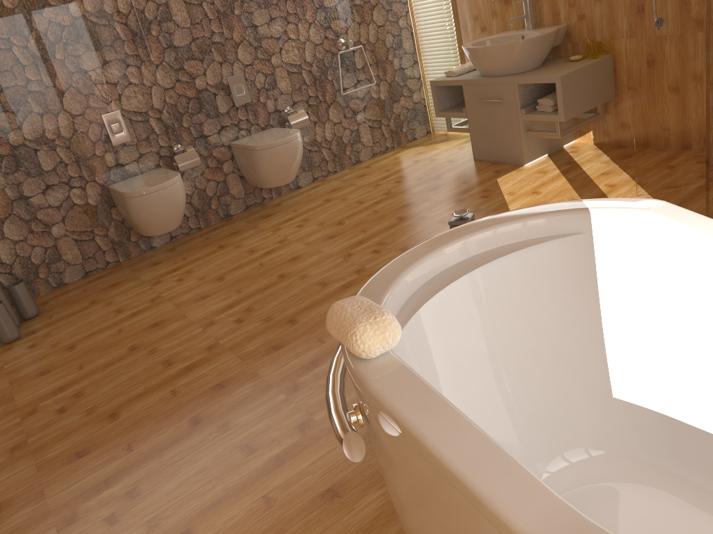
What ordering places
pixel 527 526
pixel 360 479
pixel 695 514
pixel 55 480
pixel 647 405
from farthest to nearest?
1. pixel 55 480
2. pixel 360 479
3. pixel 647 405
4. pixel 695 514
5. pixel 527 526

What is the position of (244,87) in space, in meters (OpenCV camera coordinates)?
(-0.78, -1.25, 4.32)

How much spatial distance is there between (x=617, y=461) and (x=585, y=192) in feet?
6.96

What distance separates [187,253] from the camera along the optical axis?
3993 mm

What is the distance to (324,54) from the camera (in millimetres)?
4625

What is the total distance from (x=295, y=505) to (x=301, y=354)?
0.82 meters

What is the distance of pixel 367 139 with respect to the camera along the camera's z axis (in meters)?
5.01

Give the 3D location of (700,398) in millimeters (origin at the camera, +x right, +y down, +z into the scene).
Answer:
(790, 303, 1420)

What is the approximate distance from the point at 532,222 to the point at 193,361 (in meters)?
1.72

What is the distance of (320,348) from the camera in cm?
253

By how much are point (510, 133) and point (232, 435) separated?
2774 mm

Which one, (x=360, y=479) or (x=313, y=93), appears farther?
(x=313, y=93)

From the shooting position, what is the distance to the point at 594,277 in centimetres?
150

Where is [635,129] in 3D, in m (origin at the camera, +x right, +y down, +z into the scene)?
(1.35, -0.66, 2.98)

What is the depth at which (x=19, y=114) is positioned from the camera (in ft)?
11.8

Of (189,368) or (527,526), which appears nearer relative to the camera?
(527,526)

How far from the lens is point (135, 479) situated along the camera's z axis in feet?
6.69

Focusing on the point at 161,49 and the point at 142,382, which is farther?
the point at 161,49

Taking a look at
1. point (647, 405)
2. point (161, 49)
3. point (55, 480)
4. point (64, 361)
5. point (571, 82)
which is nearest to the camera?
point (647, 405)

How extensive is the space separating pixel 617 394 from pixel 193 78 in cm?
348

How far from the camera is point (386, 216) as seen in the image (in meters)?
3.77

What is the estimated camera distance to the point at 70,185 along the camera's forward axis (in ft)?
12.6

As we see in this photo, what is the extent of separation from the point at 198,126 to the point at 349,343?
350 cm
